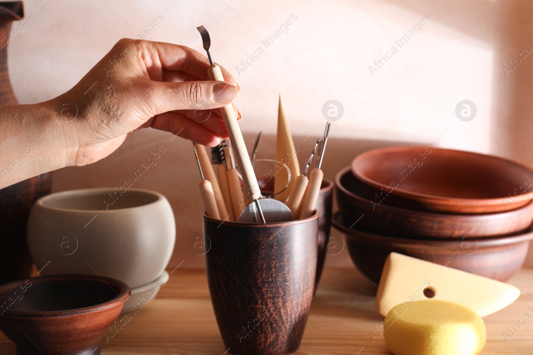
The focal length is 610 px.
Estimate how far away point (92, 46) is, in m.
0.762
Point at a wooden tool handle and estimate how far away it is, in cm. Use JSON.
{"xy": [237, 141], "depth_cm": 52.7}
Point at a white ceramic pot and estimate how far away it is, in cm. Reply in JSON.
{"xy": [102, 234], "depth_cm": 60.6}
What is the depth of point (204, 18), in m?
0.753
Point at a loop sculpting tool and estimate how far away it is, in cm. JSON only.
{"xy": [242, 158], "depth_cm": 52.7}
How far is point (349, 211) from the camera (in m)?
0.662
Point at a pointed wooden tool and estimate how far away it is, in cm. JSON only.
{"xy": [284, 155], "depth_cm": 64.6}
